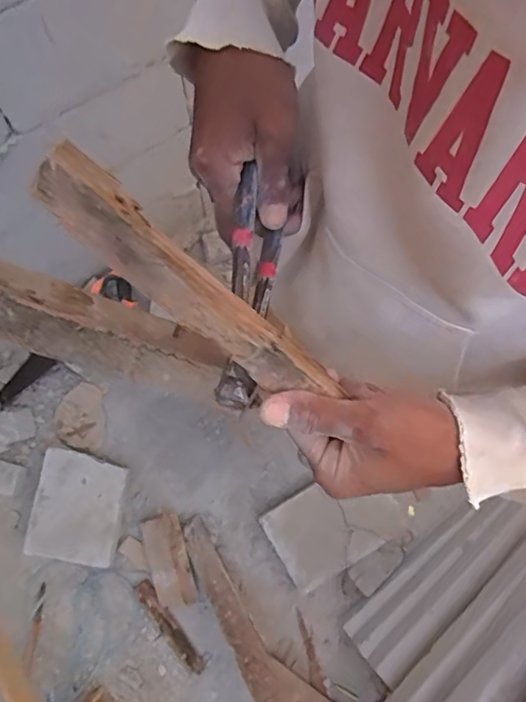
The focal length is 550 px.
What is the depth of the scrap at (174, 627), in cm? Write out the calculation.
Edges: (139, 583), (200, 673)
Physical span ≈ 25.4 cm
Span in pixels = sqrt((200 - 139)^2 + (673 - 583)^2) = 109 px
Depth = focal length * physical span / span in pixels = 550 * 25.4 / 109 = 128.2 cm
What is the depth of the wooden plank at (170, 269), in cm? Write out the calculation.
Edges: (58, 145), (338, 397)
Physical span ≈ 21.2 cm
Span in pixels = sqrt((338 - 58)^2 + (397 - 145)^2) = 377 px
Depth = focal length * physical span / span in pixels = 550 * 21.2 / 377 = 30.9 cm
